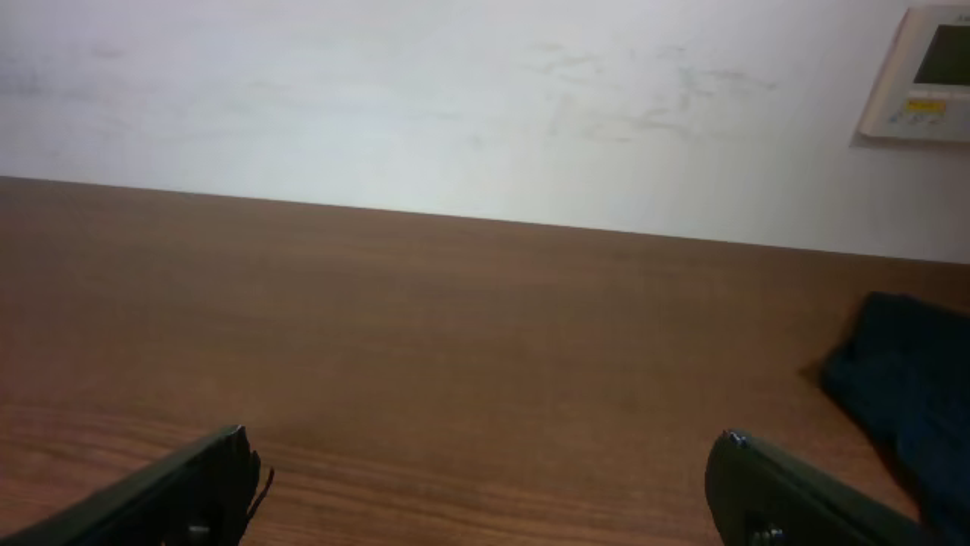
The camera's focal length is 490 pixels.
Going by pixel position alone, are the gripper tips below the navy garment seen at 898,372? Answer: Yes.
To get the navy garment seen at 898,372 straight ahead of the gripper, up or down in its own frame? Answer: Down.
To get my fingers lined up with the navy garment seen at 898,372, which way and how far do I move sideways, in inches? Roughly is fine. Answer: 12 in to the right.
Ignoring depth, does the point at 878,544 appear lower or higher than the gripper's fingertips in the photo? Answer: Lower.
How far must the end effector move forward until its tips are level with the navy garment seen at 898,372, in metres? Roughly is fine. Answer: 0.23 m.
